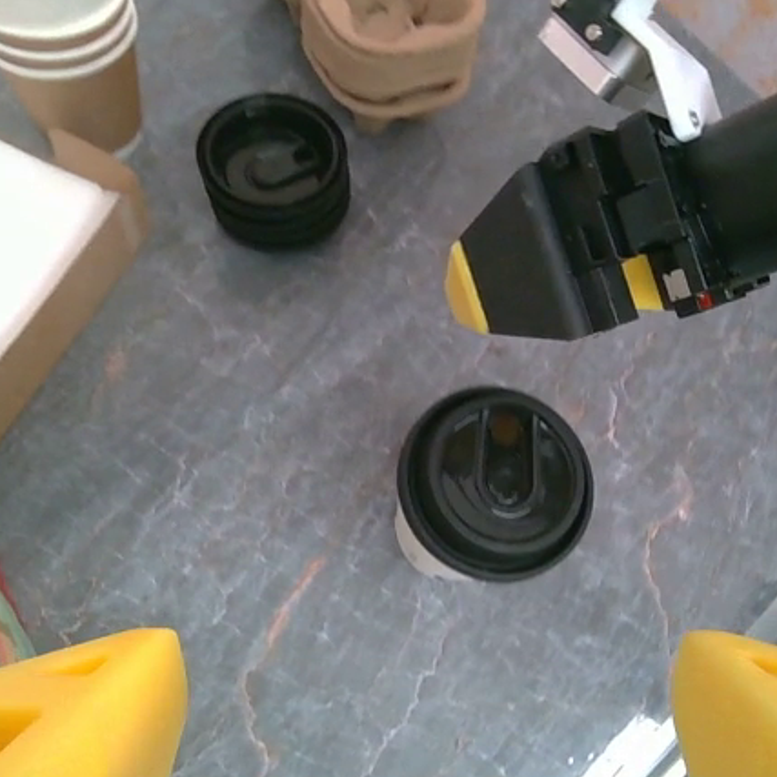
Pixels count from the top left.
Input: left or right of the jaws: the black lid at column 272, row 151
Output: Left
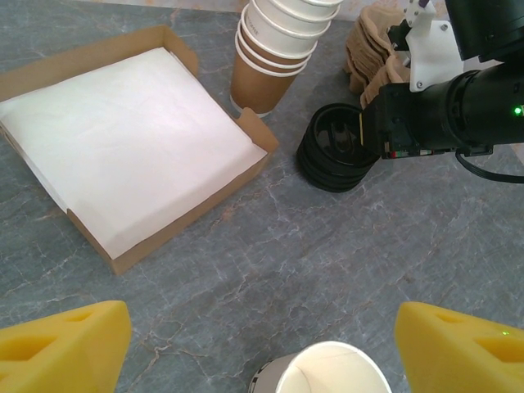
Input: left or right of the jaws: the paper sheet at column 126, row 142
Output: Left
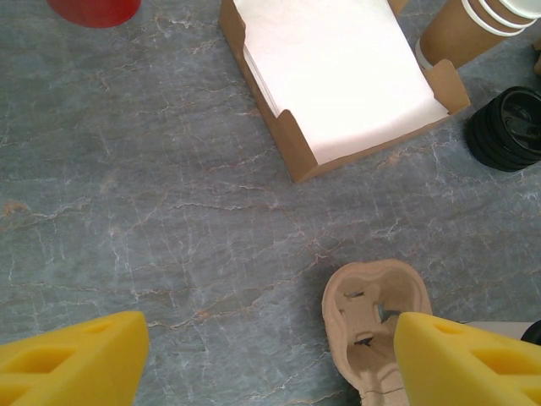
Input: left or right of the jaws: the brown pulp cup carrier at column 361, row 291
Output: Right
